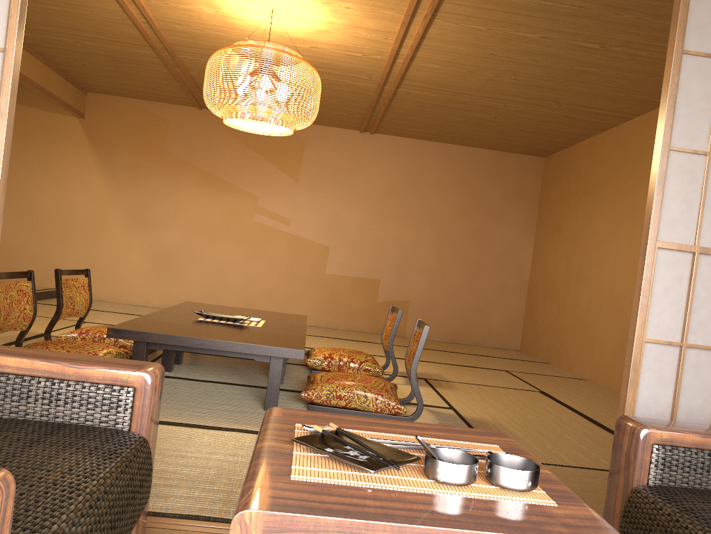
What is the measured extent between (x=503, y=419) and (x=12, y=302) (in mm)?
2970

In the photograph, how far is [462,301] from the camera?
7.87 meters

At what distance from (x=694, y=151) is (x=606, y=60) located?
2.89 m

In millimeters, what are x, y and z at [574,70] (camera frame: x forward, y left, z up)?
(4684, -1667, 1586)

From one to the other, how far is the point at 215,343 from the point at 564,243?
495cm

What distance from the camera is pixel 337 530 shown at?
0.77 metres

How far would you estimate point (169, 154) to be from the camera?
7546 millimetres

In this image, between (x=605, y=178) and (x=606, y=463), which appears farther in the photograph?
(x=605, y=178)

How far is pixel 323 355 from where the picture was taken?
4.47 meters

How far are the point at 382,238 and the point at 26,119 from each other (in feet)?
14.9

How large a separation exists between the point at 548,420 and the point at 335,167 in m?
4.67

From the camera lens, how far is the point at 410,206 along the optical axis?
7782 mm

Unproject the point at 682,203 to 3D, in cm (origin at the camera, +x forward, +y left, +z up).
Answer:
(294, -156, 36)

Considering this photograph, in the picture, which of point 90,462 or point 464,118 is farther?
point 464,118

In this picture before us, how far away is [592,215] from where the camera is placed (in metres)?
6.33

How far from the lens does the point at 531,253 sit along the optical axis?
792 cm

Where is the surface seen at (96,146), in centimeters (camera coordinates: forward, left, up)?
(749, 315, 161)

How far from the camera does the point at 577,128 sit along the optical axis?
6325mm

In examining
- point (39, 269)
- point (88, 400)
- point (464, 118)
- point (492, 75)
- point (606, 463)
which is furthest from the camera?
point (39, 269)

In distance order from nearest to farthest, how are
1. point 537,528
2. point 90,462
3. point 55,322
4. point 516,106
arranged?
point 537,528 → point 90,462 → point 55,322 → point 516,106

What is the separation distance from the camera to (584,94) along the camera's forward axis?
5206 millimetres

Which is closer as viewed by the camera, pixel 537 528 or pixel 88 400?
pixel 537 528

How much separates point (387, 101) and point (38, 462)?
5.53 meters
